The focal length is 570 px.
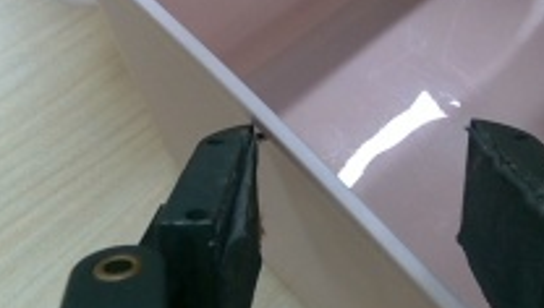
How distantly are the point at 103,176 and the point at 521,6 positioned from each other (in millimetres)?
208

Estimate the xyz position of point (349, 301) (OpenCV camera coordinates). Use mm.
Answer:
(19, 35, 137)

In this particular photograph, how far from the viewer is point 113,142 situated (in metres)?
0.245

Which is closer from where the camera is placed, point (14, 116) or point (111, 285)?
point (111, 285)

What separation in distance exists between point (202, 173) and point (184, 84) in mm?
47

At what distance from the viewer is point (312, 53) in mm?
255

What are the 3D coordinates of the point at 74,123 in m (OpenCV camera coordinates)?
(-0.084, -0.013, 0.250)

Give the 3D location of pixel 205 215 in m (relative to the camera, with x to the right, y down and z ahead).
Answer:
(-0.008, 0.008, 0.073)

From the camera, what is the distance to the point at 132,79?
25.9cm

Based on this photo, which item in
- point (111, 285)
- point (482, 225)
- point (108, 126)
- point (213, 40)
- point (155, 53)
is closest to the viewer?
point (111, 285)

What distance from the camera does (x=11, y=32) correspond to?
27.5cm

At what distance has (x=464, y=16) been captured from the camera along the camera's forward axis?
26.3 centimetres

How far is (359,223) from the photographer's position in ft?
0.268

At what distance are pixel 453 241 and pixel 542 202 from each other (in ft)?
0.490

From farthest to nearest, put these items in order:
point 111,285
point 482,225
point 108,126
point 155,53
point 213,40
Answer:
point 108,126
point 213,40
point 155,53
point 482,225
point 111,285

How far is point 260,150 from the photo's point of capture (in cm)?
10.2

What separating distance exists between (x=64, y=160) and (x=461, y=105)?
6.67 inches

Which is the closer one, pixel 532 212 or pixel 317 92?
pixel 532 212

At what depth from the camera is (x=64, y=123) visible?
25.0cm

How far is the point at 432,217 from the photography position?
218 millimetres

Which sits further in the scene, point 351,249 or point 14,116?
point 14,116

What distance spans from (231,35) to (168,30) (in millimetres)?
135

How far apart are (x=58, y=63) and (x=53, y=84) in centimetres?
1.1
